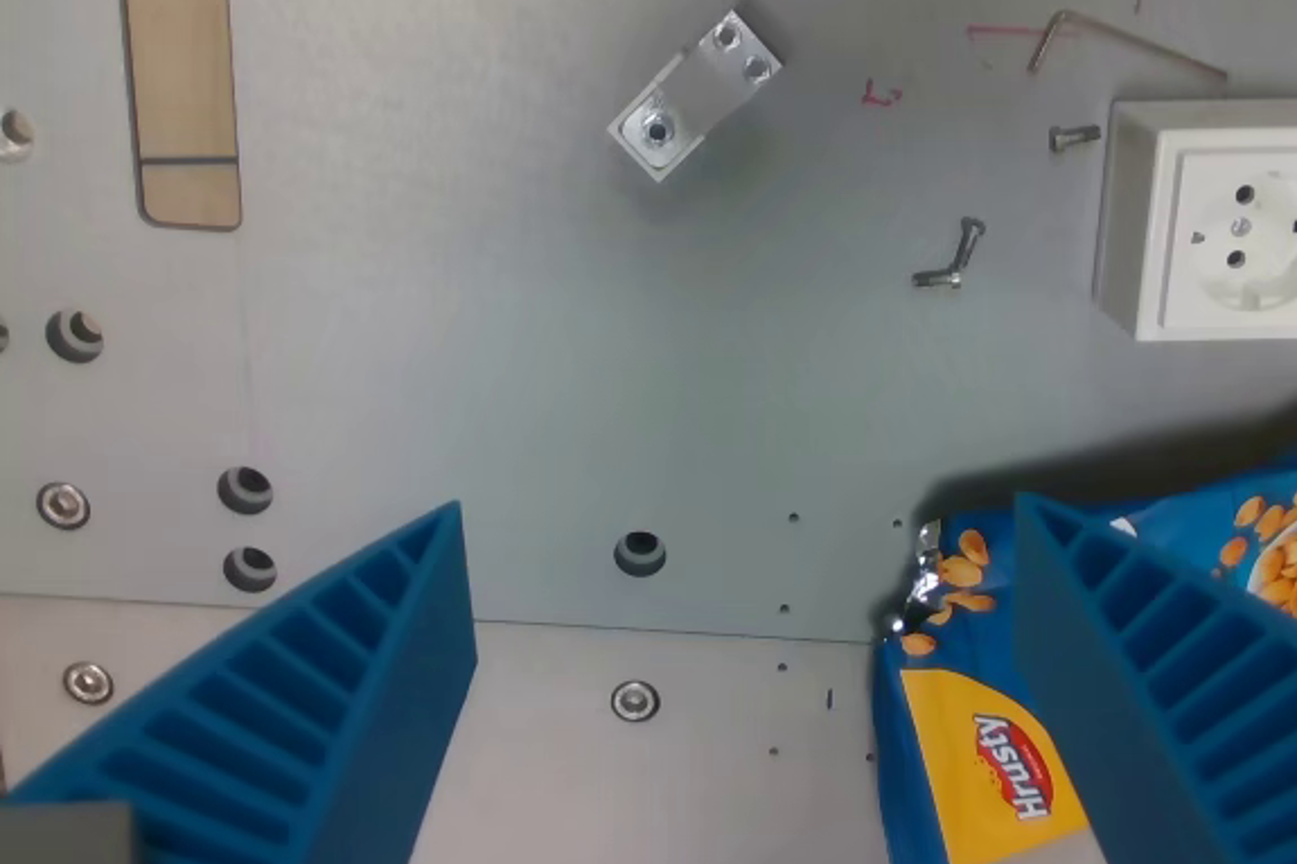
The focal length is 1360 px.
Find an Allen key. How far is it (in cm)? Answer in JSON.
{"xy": [1156, 48], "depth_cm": 33.5}
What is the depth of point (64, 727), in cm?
41.1
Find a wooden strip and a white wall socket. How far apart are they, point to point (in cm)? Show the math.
Wooden strip: pixel (177, 48), depth ≈ 33.0 cm
White wall socket: pixel (1237, 217), depth ≈ 33.1 cm
Difference in the image plane ≈ 25.8 cm
Depth difference = 33.1 - 33.0 = 0.1 cm
Total distance = √(difference in the image plane² + depth difference²) = √(25.8² + 0.1²) = 25.8 cm
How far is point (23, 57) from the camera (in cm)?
32.9
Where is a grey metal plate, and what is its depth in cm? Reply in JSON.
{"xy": [565, 373], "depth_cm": 36.7}
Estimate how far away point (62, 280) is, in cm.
35.2
